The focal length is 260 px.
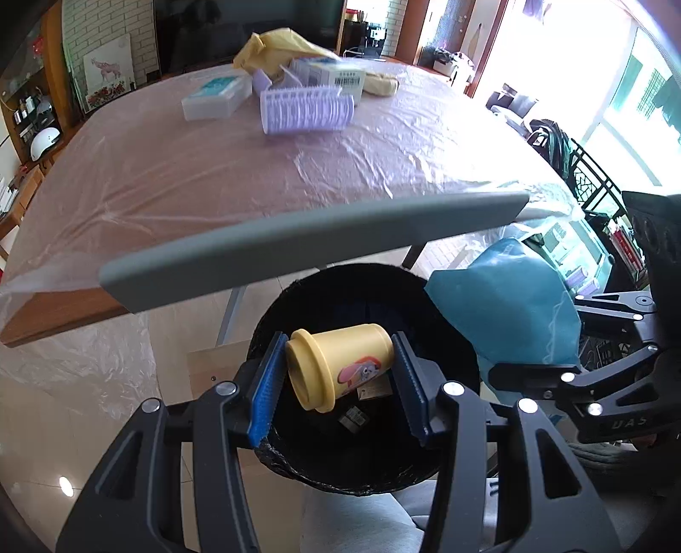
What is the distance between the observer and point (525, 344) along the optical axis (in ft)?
0.35

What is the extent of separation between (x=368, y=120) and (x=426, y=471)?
1.099ft

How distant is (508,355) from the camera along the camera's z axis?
0.11m

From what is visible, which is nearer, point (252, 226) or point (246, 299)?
point (252, 226)

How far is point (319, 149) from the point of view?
0.584ft

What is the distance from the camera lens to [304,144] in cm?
18.0

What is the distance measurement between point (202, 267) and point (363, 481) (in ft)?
0.70

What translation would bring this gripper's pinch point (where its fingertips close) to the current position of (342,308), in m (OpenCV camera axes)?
(0.006, -0.001, 0.157)

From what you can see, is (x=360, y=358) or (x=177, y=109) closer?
(x=360, y=358)

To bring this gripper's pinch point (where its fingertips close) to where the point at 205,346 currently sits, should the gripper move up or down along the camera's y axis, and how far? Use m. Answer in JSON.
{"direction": "down", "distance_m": 0.211}

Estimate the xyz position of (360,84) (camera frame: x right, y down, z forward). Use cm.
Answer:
(2.3, -19.4, 21.0)

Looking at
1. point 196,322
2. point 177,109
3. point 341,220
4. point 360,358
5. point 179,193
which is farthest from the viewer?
point 196,322

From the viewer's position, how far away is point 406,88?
307 mm

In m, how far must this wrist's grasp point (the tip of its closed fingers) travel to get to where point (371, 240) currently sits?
0.06

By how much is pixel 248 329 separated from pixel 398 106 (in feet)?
2.71

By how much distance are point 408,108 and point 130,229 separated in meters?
0.30

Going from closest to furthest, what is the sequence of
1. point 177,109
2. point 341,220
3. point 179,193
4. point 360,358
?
point 360,358, point 341,220, point 179,193, point 177,109

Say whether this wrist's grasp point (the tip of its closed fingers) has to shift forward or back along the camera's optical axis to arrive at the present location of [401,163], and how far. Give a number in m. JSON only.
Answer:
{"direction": "forward", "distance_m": 0.052}

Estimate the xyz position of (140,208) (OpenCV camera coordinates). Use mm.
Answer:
(-129, -46, 131)

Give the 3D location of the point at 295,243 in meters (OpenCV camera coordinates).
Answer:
(-0.019, -0.015, 0.119)

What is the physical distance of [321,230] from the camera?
0.12m

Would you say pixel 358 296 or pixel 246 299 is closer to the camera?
pixel 358 296

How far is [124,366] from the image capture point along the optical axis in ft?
0.98

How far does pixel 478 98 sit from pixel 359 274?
274.9 cm

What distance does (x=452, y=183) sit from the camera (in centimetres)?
18.1

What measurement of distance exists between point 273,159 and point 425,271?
3.467 ft

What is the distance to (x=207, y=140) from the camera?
0.17 meters
